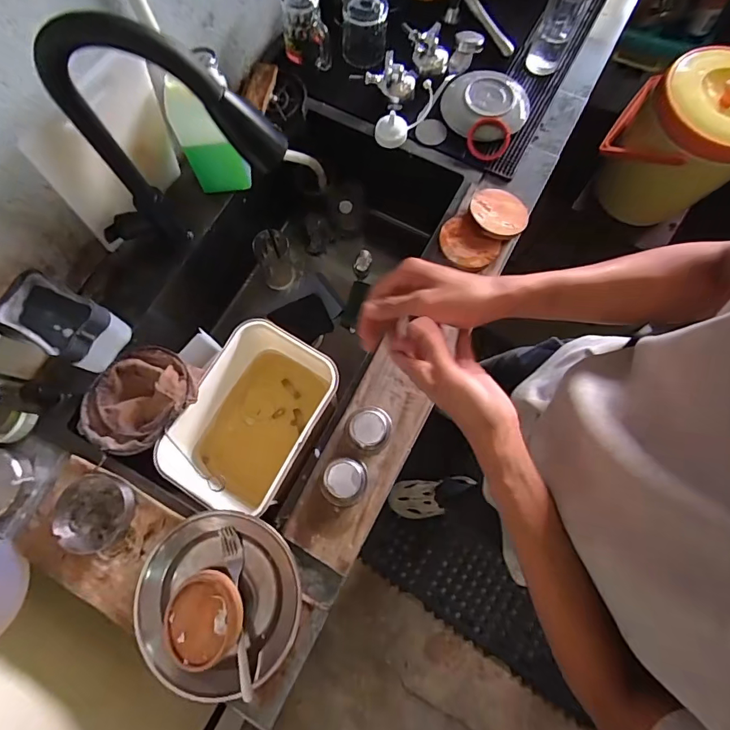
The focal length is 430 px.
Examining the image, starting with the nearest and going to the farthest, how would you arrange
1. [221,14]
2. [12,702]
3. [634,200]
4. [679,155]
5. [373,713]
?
[12,702] < [221,14] < [679,155] < [634,200] < [373,713]

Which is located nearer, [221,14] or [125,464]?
[125,464]

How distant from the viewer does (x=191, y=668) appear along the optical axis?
1.763 feet

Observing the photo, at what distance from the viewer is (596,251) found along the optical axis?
1.525 meters

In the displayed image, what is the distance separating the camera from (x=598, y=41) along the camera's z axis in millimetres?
897

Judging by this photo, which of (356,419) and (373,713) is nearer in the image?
(356,419)

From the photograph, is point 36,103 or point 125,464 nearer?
point 36,103

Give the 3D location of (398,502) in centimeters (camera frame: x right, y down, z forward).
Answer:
(11.1, 47.1, 154.4)

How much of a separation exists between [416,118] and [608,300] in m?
0.547

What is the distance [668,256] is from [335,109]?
0.642m

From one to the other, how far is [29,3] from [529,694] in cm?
195.0

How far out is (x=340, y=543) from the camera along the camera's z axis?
2.023ft

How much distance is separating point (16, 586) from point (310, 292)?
0.683m

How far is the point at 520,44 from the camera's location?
2.804ft

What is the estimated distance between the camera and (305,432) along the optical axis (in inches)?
26.16

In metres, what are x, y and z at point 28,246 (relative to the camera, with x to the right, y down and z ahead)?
(-0.481, -0.170, 0.589)

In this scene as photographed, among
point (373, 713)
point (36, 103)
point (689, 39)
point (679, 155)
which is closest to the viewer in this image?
point (36, 103)

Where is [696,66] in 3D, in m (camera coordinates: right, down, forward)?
(0.860, -0.777, 1.122)

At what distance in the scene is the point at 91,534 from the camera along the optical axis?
609 mm

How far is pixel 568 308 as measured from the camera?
47.9 centimetres

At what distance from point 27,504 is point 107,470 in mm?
122

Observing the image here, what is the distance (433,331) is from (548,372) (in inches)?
10.36

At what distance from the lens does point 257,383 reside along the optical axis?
2.817 ft
